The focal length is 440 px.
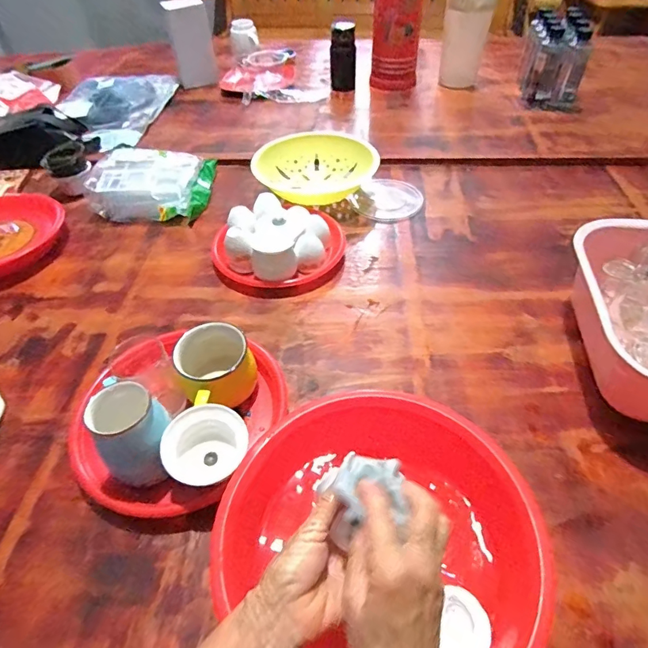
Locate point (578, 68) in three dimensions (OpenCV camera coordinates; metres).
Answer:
(0.588, -0.591, 1.018)

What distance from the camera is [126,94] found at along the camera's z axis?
44.08 inches

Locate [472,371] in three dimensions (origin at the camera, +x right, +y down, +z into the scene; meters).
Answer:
(0.201, 0.065, 0.599)

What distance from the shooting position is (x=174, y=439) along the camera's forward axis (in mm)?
473

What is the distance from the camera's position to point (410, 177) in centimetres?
93.2

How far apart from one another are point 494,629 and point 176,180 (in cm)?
84.4

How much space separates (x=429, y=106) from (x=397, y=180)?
0.354 metres

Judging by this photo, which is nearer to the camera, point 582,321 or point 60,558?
point 60,558

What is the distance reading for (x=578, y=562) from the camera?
17.14 inches

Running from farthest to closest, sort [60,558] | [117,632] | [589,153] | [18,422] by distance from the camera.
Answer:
[589,153], [18,422], [60,558], [117,632]

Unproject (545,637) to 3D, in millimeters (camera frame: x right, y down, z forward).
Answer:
(161, 227, 320)

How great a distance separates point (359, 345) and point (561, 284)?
34.0 centimetres

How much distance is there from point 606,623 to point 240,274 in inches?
24.59

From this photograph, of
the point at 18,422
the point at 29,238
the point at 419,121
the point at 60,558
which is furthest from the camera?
the point at 419,121

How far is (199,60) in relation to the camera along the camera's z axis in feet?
4.159

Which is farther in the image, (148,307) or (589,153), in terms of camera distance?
(589,153)

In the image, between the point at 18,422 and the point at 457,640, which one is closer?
the point at 457,640

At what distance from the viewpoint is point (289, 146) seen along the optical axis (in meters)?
0.966

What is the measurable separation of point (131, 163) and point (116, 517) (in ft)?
2.216

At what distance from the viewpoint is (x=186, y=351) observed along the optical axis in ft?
1.822

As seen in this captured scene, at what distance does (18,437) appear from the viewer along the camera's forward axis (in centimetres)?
55.5

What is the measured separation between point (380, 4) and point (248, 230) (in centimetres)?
80.7

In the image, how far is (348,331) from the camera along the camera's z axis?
2.152 ft
